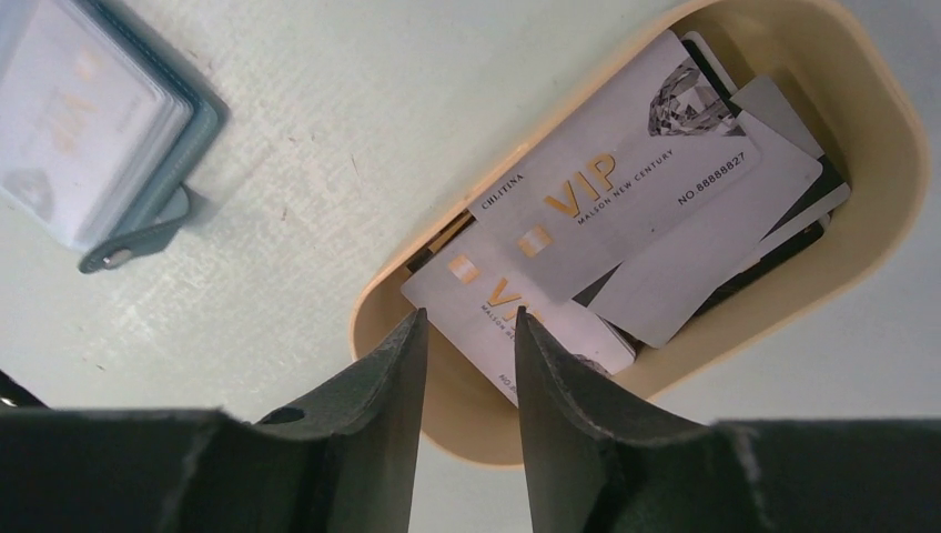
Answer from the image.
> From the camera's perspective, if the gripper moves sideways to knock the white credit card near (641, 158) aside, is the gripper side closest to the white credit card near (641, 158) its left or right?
Right
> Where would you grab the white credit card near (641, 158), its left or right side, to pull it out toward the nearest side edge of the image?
Right
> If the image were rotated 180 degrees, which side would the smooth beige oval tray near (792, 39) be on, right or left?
Left
